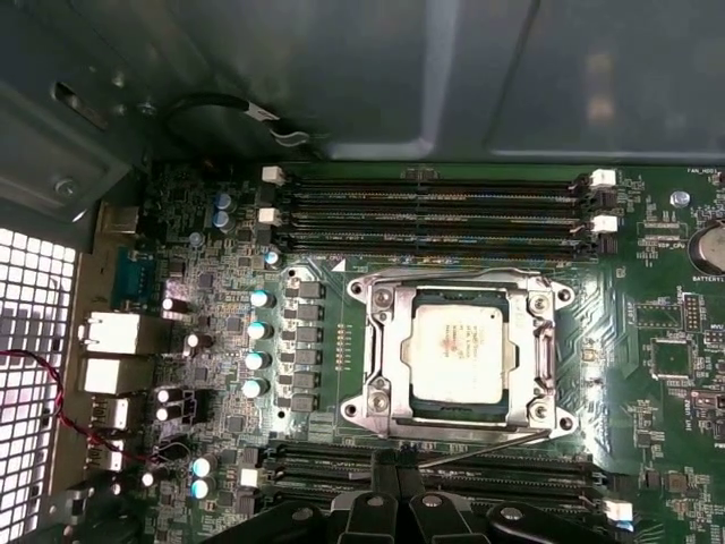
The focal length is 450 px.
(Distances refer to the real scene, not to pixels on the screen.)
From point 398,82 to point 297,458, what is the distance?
161mm

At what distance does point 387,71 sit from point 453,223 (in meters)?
0.08

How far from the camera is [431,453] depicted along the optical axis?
0.20 meters

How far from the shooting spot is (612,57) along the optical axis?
0.455ft

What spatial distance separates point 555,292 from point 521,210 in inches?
1.59

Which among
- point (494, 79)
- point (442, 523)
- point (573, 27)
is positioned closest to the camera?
point (442, 523)

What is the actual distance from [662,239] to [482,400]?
0.11m

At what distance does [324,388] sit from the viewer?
0.21 metres

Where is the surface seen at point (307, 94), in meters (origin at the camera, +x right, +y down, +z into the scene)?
(-0.021, -0.072, 0.175)

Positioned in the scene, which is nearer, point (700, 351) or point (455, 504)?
point (455, 504)

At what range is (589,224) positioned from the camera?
0.19 metres

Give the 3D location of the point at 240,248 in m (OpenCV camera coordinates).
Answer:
(-0.059, -0.015, 0.221)

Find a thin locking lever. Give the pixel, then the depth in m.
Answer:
[501,444], 0.194 m

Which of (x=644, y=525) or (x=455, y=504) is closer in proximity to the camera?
(x=455, y=504)

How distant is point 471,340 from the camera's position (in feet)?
0.64

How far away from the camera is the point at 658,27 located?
12.5cm

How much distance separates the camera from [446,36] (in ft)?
0.44

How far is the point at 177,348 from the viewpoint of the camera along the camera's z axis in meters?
0.22

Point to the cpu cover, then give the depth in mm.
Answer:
(384, 346), 201 mm

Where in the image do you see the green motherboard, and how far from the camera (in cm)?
[668,375], 19.3 cm
